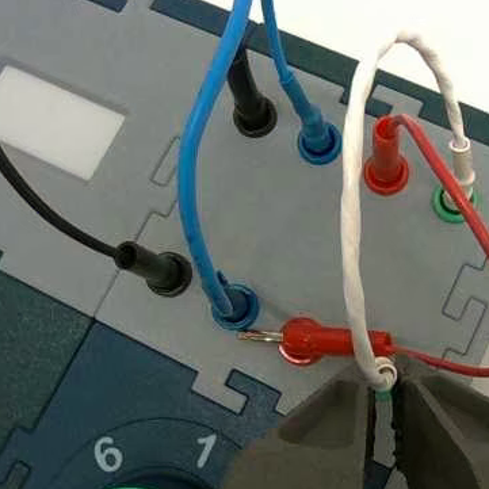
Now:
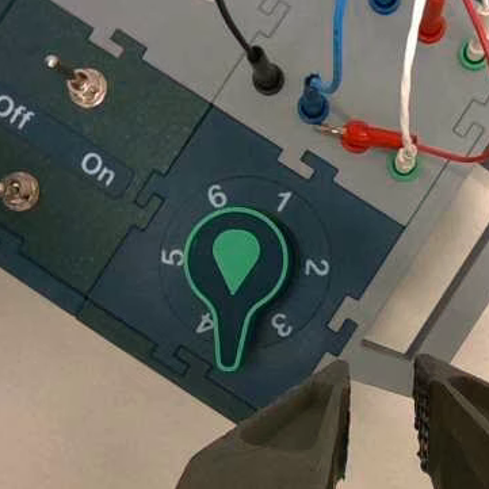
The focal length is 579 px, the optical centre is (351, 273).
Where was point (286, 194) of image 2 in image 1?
[208, 438]
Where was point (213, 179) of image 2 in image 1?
[101, 428]
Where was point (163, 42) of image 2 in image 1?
[24, 242]
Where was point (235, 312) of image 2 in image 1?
out of view
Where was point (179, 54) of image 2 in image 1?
[46, 255]
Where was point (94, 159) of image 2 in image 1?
out of view
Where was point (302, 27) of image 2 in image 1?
[212, 197]
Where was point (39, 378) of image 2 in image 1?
out of view
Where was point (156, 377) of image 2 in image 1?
out of view
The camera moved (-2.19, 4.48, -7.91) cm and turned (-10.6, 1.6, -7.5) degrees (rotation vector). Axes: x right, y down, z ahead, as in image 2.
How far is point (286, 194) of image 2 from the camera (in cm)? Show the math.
Same point in image 1: (208, 438)
Lens distortion: small
Without the rotation = (208, 438) rotated by (10.6, -1.6, 7.5) degrees = (183, 308)
Shift in y = 308 - 194 = 114 px
Pixels from centre = 308 - 273 = 35 px
Depth = (focal length * move down - pixels from centre * move ahead) / shift = (579 * 4.48 - 35 * (-7.91)) / 114 = (2593.92 - (-276.85)) / 114 = 2870.77 / 114 = 25.2 cm
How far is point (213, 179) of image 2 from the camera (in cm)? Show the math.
Same point in image 1: (101, 428)
Lens distortion: small
Without the rotation = (101, 428) rotated by (10.6, -1.6, 7.5) degrees = (78, 285)
Shift in x = 78 - 213 = -135 px
Pixels from centre = 78 - 351 = -273 px
Depth = (focal length * move right - pixels from centre * move ahead) / shift = (579 * (-2.19) - (-273) * (-7.91)) / (-135) = (-1268.01 - 2159.43) / (-135) = -3427.44 / (-135) = 25.4 cm
